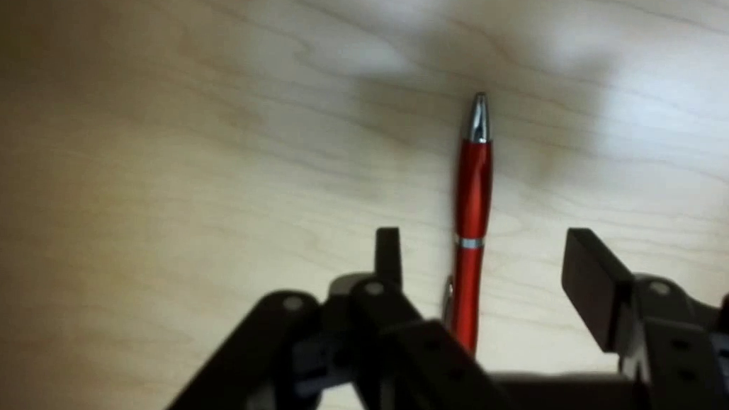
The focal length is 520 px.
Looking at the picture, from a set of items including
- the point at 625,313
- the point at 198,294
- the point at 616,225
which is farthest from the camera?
the point at 198,294

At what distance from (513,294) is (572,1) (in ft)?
0.396

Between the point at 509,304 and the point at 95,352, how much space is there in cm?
20.7

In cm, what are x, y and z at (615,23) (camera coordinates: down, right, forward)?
(-6.0, 8.2, 16.7)

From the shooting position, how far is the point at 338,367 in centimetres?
11.9

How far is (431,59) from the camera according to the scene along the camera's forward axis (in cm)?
18.0

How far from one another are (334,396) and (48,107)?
181 mm

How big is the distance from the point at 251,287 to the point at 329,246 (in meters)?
0.045

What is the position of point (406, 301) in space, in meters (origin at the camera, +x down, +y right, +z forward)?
(0.022, 0.010, 0.120)

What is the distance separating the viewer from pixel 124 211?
0.227 meters

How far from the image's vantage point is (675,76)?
17.2cm

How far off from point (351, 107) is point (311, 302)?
9.3 centimetres

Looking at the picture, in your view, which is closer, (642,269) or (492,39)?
(492,39)

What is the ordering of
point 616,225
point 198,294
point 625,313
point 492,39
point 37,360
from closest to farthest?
point 625,313
point 492,39
point 616,225
point 198,294
point 37,360

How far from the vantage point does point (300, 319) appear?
11.2 centimetres

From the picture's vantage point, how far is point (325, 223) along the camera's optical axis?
218 millimetres

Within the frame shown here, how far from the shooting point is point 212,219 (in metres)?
0.224

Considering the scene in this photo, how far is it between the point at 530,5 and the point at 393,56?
0.048 m

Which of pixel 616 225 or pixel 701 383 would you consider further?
pixel 616 225

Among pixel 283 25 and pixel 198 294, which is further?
pixel 198 294

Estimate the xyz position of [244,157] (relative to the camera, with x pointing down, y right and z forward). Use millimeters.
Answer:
(-19, -47, 208)

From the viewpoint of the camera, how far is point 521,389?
0.092 meters

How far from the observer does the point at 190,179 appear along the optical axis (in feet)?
0.707
